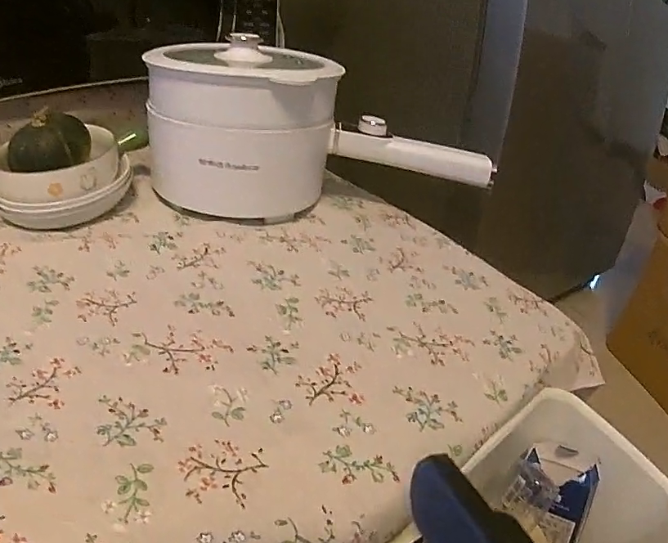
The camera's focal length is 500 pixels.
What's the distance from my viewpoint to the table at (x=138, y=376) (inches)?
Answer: 13.4 in
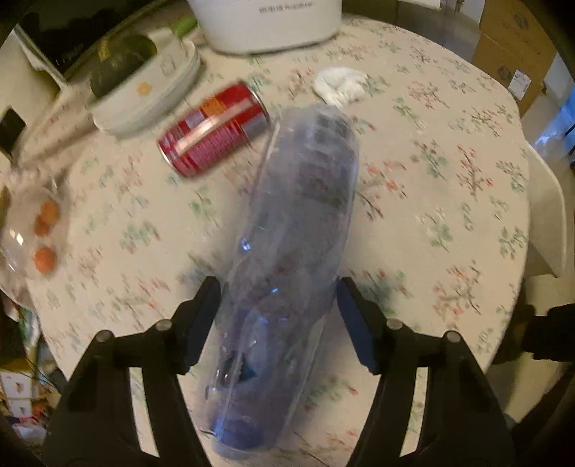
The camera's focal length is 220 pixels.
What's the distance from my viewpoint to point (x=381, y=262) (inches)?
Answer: 5.5 in
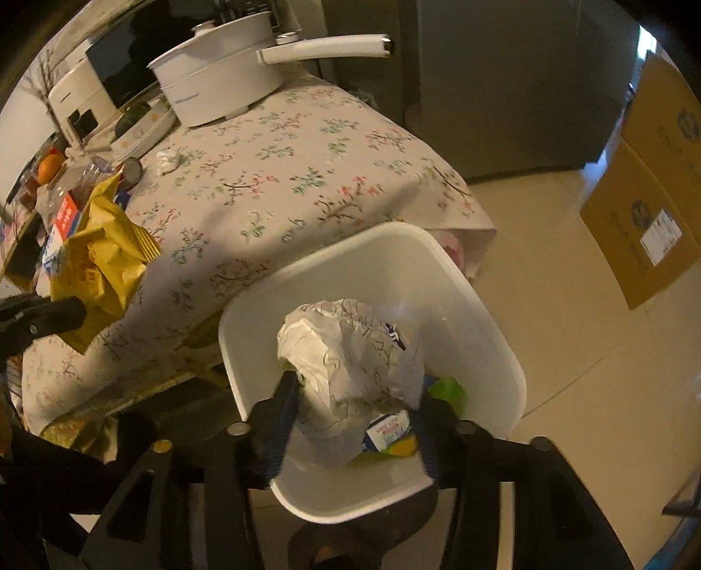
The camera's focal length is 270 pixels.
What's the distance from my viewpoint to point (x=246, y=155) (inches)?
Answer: 10.6 in
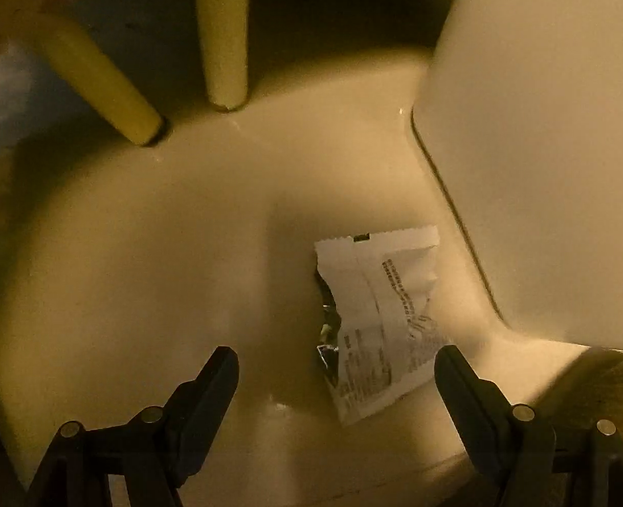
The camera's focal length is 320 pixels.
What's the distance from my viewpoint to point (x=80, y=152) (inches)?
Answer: 6.9 in
